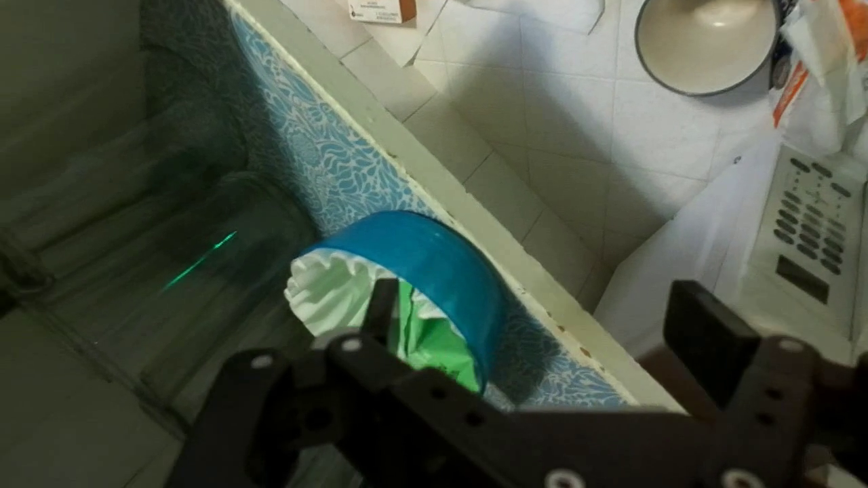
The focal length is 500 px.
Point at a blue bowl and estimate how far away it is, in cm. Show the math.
Location: (399, 239)
Edges: (356, 221), (500, 334)
Size in pixels = √((500 - 356)² + (334 - 221)²) = 183 px
Physical size ≈ 9.1 cm
Depth = focal length × physical size / size in pixels = 500 × 9.1 / 183 = 24.9 cm
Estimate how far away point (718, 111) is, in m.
0.502
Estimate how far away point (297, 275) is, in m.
0.245
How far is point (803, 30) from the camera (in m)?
0.273
